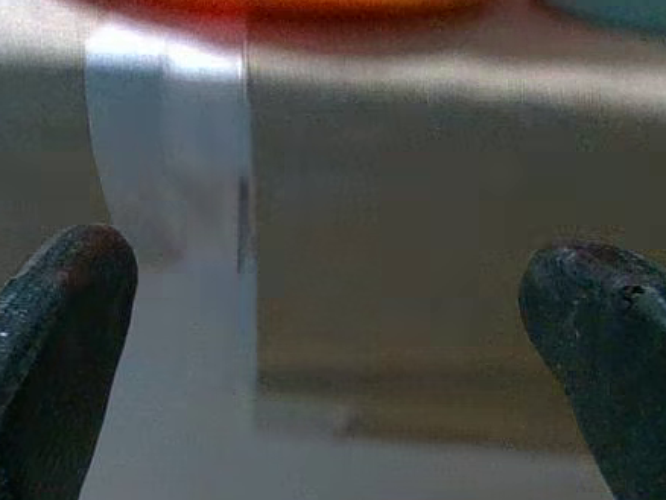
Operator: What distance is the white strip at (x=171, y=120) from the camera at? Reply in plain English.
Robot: Its depth is about 17.7 centimetres.
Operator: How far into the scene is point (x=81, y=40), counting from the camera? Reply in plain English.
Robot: It's about 16.9 centimetres away.
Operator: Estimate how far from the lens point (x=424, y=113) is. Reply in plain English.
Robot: 18.1 centimetres or so.
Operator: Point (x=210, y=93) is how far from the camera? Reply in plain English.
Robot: Roughly 17.3 centimetres from the viewpoint.
